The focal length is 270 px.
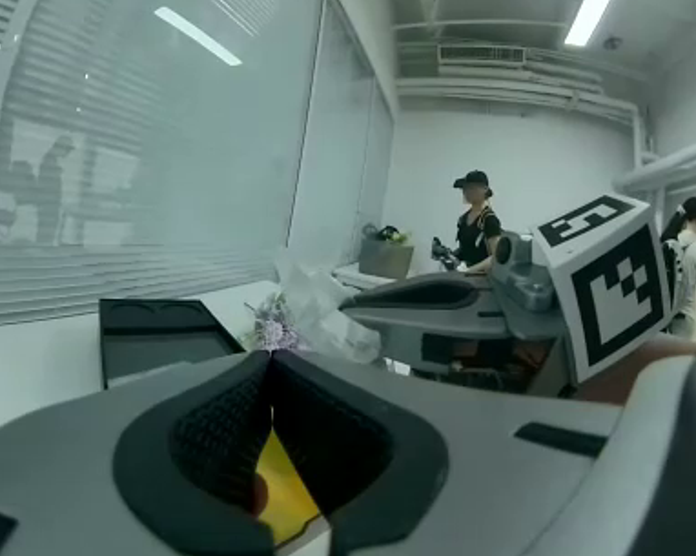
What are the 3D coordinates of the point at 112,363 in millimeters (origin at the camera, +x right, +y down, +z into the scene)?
(-282, 125, 263)

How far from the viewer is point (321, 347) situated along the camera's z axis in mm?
167

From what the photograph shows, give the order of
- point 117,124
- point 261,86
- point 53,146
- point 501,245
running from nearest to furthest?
point 501,245 → point 53,146 → point 117,124 → point 261,86

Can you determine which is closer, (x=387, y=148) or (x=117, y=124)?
(x=117, y=124)

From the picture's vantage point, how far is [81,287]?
38.9 centimetres

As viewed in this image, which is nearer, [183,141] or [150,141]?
[150,141]

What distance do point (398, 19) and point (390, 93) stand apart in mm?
934

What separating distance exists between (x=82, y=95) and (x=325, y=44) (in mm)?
1208

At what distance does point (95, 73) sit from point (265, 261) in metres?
0.846

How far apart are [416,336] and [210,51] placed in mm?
800

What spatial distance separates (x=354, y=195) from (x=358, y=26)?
1171 millimetres

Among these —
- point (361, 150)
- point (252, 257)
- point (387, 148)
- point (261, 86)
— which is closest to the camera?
point (261, 86)

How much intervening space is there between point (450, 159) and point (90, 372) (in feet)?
11.431

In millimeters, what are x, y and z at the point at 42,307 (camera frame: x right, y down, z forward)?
(-551, 89, 317)

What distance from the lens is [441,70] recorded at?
2.468 meters

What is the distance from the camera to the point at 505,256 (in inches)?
7.04

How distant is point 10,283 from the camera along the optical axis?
24.9 cm

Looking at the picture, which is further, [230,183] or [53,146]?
[230,183]

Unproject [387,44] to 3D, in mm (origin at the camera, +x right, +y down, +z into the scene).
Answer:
(513, -2109, 2083)

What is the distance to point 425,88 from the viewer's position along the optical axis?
2.683 m

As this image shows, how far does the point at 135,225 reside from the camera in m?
0.477

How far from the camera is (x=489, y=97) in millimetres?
2652

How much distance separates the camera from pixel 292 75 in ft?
2.900
